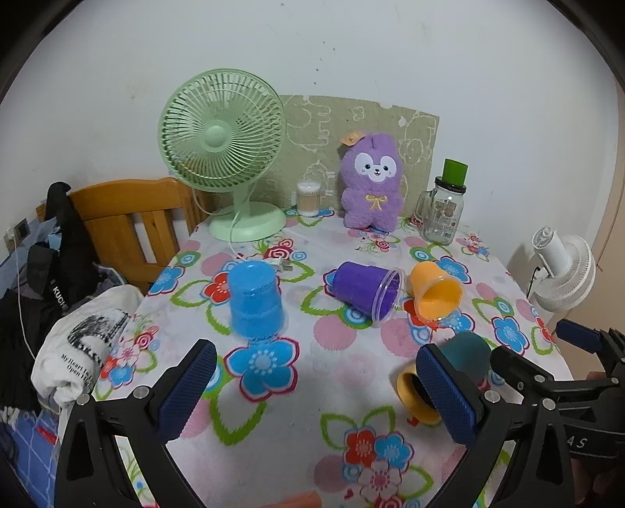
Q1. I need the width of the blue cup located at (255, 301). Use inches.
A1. Just about 2.3 inches.

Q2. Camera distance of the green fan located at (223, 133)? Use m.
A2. Depth: 0.295 meters.

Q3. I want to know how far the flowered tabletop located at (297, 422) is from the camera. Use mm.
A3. Estimated at 201 millimeters.

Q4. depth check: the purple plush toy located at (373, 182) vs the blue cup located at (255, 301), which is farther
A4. The purple plush toy, by depth.

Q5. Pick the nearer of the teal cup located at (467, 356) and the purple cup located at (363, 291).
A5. That would be the teal cup.

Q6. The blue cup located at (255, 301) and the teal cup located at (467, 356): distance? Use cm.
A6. Straight line: 23.0 centimeters.

